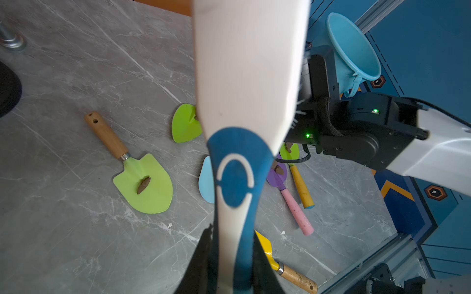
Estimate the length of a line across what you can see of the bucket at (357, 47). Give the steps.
Real span ≈ 17.5 cm
Edges: (326, 19), (363, 81)
Span in pixels = √((363 - 326)² + (81 - 19)²) = 72 px
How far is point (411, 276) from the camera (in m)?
0.511
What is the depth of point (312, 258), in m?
0.387
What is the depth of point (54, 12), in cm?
32.4
